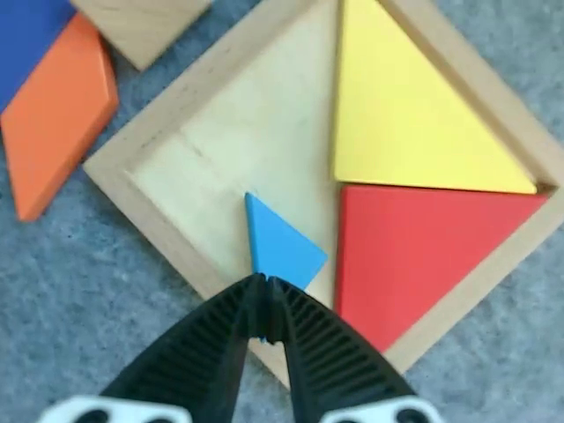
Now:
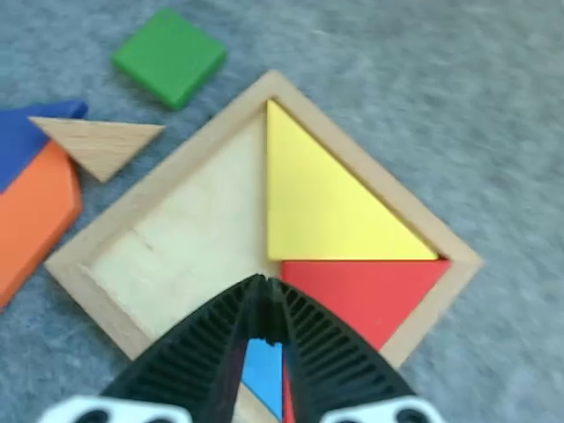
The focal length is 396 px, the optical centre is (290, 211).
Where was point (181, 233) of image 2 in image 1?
[234, 138]
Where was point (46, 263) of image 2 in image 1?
[83, 167]
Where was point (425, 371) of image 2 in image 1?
[505, 308]
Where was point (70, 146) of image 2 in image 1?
[101, 21]
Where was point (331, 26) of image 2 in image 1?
out of view
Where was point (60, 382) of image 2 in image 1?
[108, 295]
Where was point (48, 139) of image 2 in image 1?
[75, 12]
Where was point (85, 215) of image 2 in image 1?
[124, 111]
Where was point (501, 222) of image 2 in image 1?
out of view
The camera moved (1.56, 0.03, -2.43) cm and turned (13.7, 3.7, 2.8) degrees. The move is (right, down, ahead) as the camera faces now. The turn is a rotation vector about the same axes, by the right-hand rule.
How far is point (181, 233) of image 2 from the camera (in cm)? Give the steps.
Match in image 1: (234, 138)
Lens distortion: small
Corrected for the turn = (234, 138) rotated by (-13.7, -3.7, -2.8) degrees = (207, 237)
Disparity in x = 207 - 181 = 26 px
Pixels from centre = 207 - 290 = -83 px
Depth = (focal length * move right - pixels from centre * move ahead) / disparity = (396 * 1.56 - (-83) * (-2.43)) / 26 = (617.76 - 201.69) / 26 = 416.07 / 26 = 16.0 cm
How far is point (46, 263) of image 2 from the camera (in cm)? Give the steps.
Match in image 1: (83, 167)
Lens distortion: small
Corrected for the turn = (83, 167) rotated by (-13.7, -3.7, -2.8) degrees = (48, 274)
Disparity in y = 274 - 263 = 11 px
Pixels from centre = 274 - 211 = 63 px
Depth = (focal length * move down - pixels from centre * move ahead) / disparity = (396 * 0.03 - 63 * (-2.43)) / 11 = (11.88 - (-153.09)) / 11 = 164.97 / 11 = 15.0 cm
